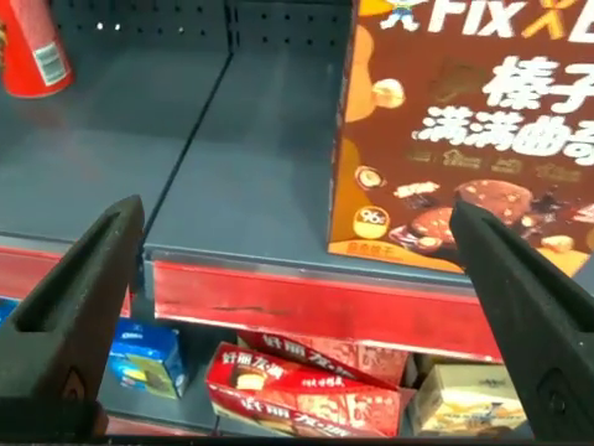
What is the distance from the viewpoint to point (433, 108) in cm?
17.2

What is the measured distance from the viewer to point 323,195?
0.970ft

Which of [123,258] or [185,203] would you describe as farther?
[185,203]

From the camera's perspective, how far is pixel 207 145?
1.093 feet

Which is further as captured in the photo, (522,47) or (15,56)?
(15,56)

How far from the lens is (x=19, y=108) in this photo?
0.368 m

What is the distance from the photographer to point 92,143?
0.333 metres

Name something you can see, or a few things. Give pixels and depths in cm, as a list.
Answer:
- brown box [485,136]: 17.8 cm

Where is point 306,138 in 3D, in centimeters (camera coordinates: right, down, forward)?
(0.7, -7.2, 34.3)

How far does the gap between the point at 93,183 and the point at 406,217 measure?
230 millimetres

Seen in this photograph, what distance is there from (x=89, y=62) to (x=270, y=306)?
1.161 ft

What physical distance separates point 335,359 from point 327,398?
0.053 m

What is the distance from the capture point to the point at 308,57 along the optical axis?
0.441 meters

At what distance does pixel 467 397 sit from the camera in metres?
0.480

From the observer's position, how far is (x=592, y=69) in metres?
0.151

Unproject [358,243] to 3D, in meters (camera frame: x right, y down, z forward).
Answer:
(0.036, 0.012, 0.242)

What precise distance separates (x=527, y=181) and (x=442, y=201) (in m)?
0.038

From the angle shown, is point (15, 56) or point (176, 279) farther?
point (15, 56)
